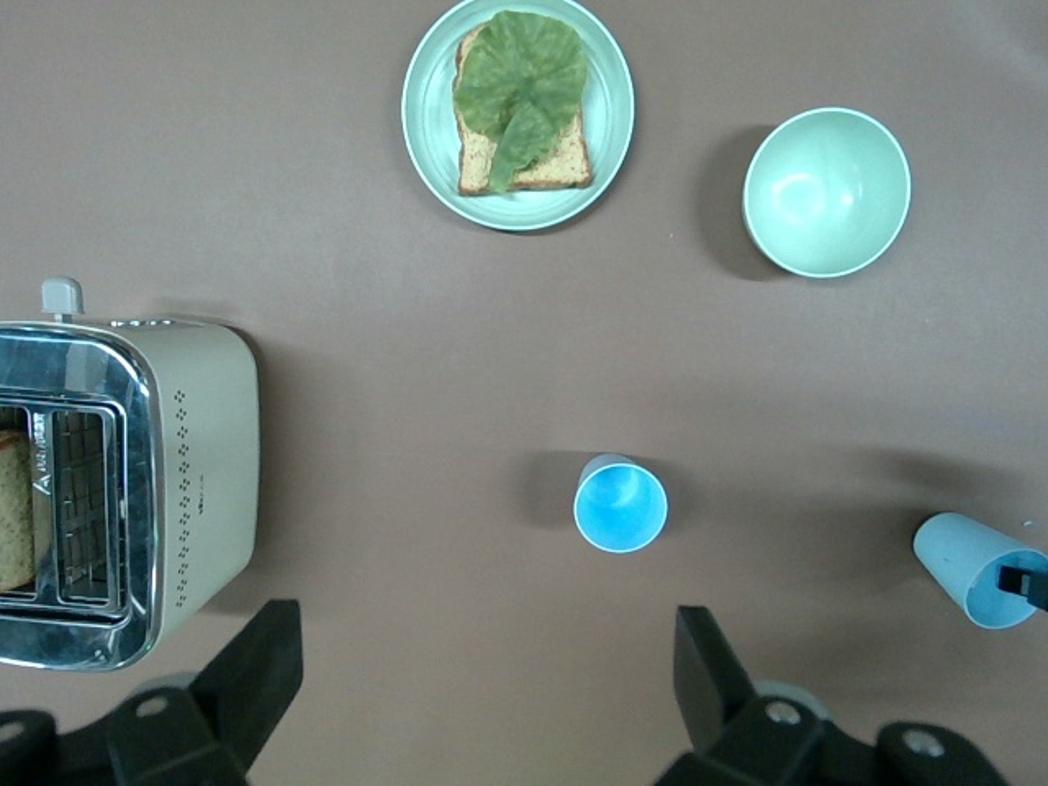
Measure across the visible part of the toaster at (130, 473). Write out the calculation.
Real size ~ 25.4 cm
Edge pixels: (130, 320), (130, 662)
Size in the image = 662 - 320 = 342 px
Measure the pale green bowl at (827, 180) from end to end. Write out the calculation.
Real size ~ 13.6 cm
Edge pixels: (826, 108), (826, 277)
Size in the image = 277 - 108 = 169 px
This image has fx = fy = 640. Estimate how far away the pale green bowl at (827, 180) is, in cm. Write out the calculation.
Depth = focal length * real size / size in the image = 640 * 13.6 / 169 = 51.5 cm
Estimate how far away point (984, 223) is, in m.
0.566
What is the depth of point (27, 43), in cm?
56.2
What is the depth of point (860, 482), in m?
0.603
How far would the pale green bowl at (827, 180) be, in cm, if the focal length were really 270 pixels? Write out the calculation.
Depth = focal length * real size / size in the image = 270 * 13.6 / 169 = 21.7 cm
